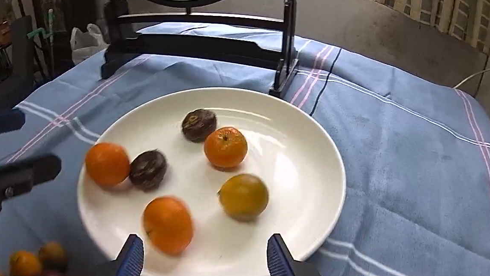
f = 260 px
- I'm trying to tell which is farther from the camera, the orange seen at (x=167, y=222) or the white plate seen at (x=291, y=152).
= white plate
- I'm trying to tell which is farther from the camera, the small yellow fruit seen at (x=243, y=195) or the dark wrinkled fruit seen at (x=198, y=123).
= dark wrinkled fruit
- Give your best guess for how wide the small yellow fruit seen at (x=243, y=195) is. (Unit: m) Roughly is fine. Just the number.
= 0.04
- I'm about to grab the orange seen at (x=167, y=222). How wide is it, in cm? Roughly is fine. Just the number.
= 4
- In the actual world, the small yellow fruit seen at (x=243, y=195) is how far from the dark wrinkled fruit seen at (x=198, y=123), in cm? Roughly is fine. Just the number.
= 12
